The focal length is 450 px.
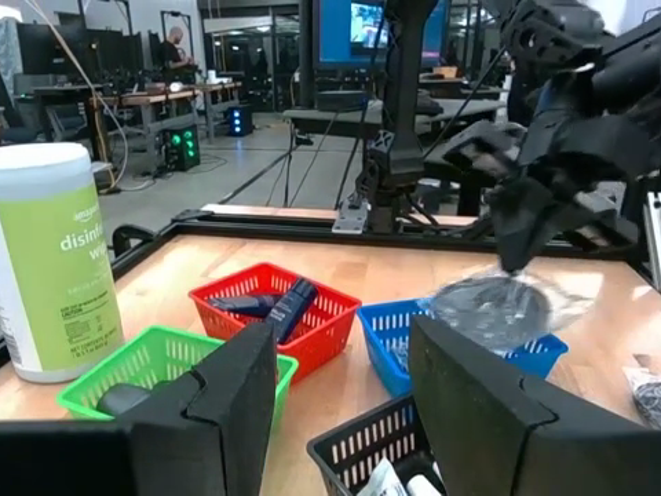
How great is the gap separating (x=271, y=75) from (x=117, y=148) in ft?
5.742

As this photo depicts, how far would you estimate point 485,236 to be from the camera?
2.594 feet

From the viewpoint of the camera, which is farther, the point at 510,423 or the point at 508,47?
the point at 508,47

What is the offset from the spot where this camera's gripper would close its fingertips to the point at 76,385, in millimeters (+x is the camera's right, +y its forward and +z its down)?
(-203, 226, 88)

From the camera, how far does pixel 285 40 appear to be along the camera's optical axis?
4546 millimetres

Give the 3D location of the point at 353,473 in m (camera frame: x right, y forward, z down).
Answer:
(0.016, 0.320, 0.162)

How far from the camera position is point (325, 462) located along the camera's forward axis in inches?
11.91

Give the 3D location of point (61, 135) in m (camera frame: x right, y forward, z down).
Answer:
(-2.268, 3.591, -0.947)

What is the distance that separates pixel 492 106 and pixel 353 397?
1.506 meters

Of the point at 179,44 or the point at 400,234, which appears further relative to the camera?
the point at 179,44

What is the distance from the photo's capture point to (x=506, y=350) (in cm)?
35.2

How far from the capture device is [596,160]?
1.204ft

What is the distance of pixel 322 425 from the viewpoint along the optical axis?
387 millimetres

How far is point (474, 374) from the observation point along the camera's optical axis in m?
0.075

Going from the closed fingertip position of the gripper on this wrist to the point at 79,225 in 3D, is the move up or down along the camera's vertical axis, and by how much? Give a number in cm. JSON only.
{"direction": "up", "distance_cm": 4.1}

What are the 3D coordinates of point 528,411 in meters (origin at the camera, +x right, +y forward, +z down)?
(0.027, 0.063, 0.023)

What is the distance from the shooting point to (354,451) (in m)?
0.319

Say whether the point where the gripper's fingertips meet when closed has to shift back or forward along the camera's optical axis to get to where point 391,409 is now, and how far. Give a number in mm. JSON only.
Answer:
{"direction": "forward", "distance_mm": 227}

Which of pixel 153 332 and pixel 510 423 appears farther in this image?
pixel 153 332

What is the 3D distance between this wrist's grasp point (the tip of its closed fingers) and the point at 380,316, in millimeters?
363

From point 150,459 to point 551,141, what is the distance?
419 mm

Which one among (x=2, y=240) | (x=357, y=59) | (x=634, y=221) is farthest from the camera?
(x=357, y=59)

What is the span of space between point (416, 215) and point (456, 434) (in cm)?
84.2

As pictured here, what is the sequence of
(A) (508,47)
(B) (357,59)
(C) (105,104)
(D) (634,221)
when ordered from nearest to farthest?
(A) (508,47), (D) (634,221), (B) (357,59), (C) (105,104)

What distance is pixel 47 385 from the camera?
42.4 cm

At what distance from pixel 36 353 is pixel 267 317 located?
0.227m

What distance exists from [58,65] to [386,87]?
157.06 inches
